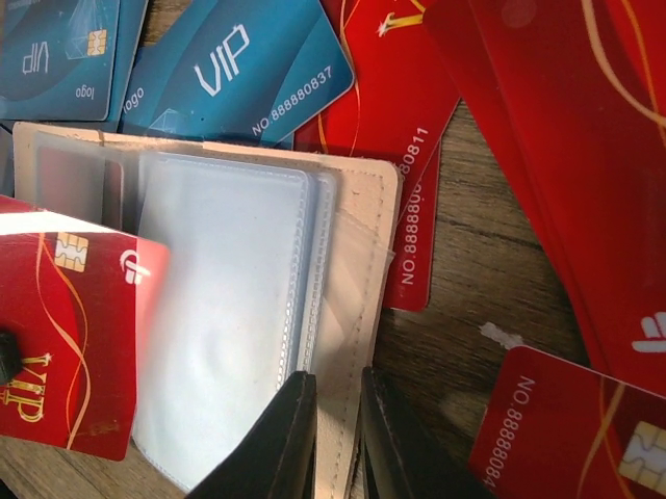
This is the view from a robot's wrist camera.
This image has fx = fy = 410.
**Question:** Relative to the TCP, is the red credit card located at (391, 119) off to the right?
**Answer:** Yes

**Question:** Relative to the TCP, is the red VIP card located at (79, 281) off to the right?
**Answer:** No

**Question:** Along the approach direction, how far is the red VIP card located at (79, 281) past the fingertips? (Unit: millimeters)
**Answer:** 30 millimeters

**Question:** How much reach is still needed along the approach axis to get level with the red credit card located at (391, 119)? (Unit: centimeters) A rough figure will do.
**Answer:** 2 centimeters

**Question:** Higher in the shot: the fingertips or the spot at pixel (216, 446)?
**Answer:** The fingertips

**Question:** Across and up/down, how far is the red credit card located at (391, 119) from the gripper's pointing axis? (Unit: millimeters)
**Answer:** Right 12 millimeters / up 59 millimeters

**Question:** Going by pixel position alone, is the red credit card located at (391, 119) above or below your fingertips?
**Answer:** Above

